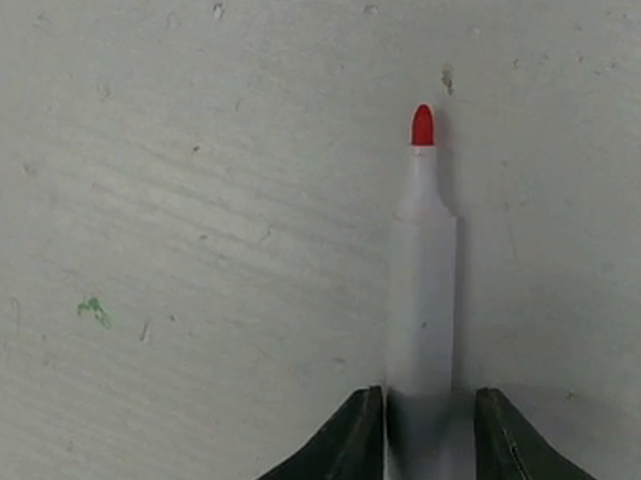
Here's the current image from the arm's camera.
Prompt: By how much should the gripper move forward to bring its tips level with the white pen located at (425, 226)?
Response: 1.5 cm

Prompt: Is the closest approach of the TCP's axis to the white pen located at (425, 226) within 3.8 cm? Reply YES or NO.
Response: YES

